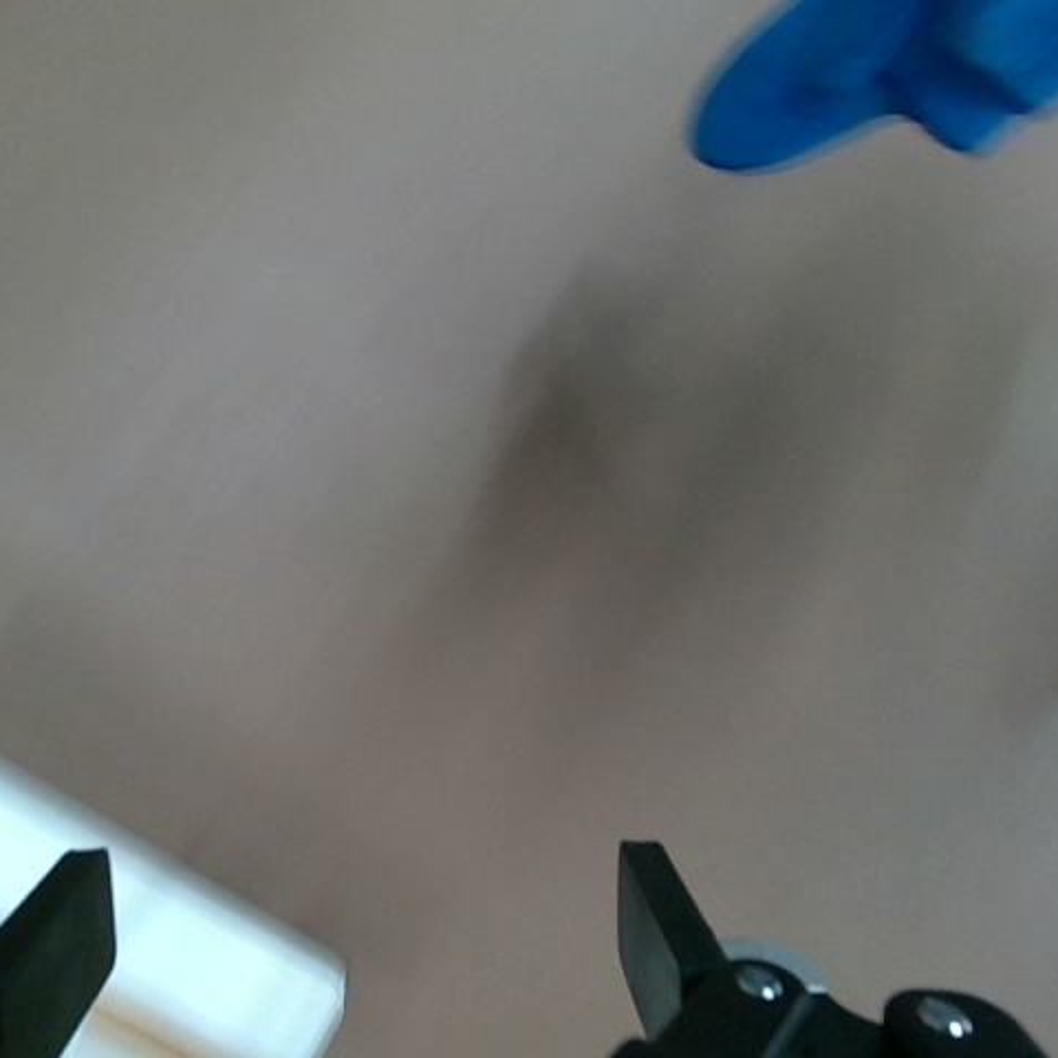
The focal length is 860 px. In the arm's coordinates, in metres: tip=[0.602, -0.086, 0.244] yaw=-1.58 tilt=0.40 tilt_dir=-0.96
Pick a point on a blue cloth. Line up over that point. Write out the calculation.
Blue cloth: pixel (962, 67)
Where the gripper would land: (229, 745)
Gap right in the image ≈ 0.211 m
Gap up in the image ≈ 0.230 m
Image right, in the arm's axes = (cos(yaw), sin(yaw)) = (cos(-1.58), sin(-1.58)) = (-0.009, -1.000)
Image up, in the arm's axes = (-sin(yaw), cos(yaw)) = (1.000, -0.009)
Move = gap right × image right + gap up × image up = 0.211 × (-0.009, -1.000) + 0.230 × (1.000, -0.009) = (0.228, -0.213) m
New position = tip + move = (0.602, -0.086) + (0.228, -0.213) = (0.830, -0.299) m
Length of the move = √(0.228² + (-0.213)²) = 0.312 m
Lined up to begin with (within 0.02 m)? 0.312 ≥ 0.02, so no
